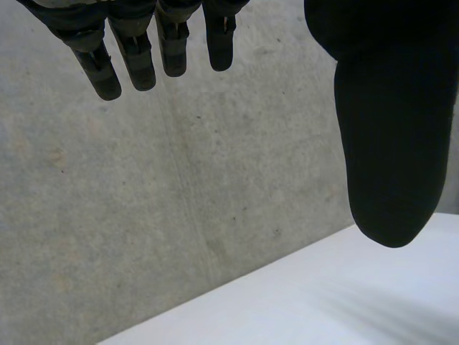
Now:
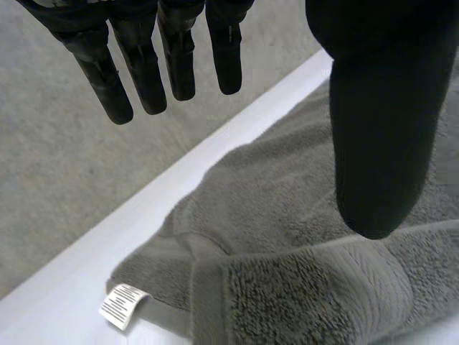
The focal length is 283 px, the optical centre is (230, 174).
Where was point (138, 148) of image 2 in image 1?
[170, 273]
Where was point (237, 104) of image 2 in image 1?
[278, 250]
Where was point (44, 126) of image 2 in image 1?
[95, 234]
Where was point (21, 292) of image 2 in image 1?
out of view
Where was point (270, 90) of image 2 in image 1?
[315, 243]
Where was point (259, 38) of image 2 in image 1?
[317, 192]
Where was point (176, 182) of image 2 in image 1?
[191, 331]
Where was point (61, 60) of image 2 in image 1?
[133, 181]
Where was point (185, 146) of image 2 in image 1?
[215, 281]
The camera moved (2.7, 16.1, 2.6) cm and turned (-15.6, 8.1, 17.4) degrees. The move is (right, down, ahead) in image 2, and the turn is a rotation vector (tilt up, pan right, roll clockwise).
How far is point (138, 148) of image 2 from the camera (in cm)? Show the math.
Same point in image 1: (170, 273)
Lens distortion: small
With the camera's turn undone = (170, 273) rotated by (15.6, -8.1, -17.4) degrees = (153, 214)
Parallax in y = 214 - 148 = 66 px
Pixels from centre = 214 - 174 = 40 px
Depth = (focal length · move down - pixels from centre · move ahead) / parallax = (283 · 16.1 - 40 · 2.6) / 66 = (4556.3 - 104) / 66 = 4452.3 / 66 = 67.5 cm
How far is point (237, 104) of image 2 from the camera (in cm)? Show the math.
Same point in image 1: (278, 250)
Lens distortion: small
With the camera's turn undone = (278, 250) rotated by (15.6, -8.1, -17.4) degrees = (245, 161)
Parallax in y = 161 - 104 = 57 px
Pixels from centre = 161 - 174 = -13 px
Depth = (focal length · move down - pixels from centre · move ahead) / parallax = (283 · 16.1 - (-13) · 2.6) / 57 = (4556.3 - (-33.8)) / 57 = 4590.1 / 57 = 80.5 cm
